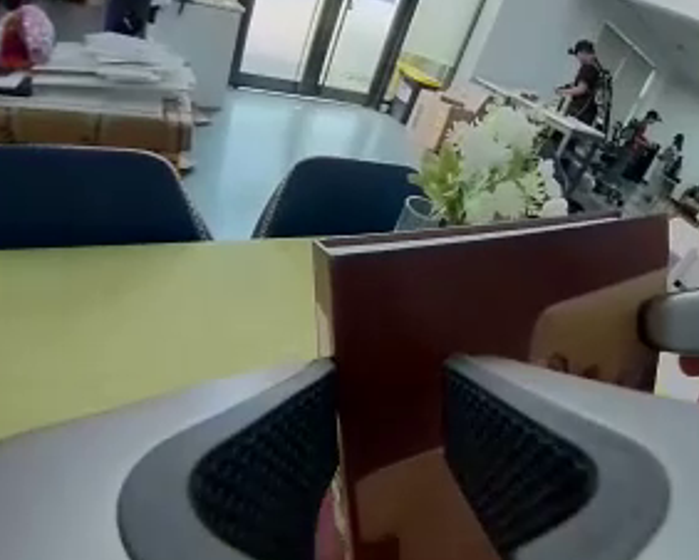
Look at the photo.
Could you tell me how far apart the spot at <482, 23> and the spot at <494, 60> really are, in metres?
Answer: 0.462 metres
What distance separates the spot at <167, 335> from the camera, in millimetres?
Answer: 409 millimetres
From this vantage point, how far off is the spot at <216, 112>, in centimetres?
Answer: 254.8 centimetres
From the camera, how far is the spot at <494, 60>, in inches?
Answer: 139.5 inches
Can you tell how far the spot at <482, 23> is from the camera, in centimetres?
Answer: 327.7 centimetres
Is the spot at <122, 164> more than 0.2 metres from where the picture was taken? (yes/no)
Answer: yes
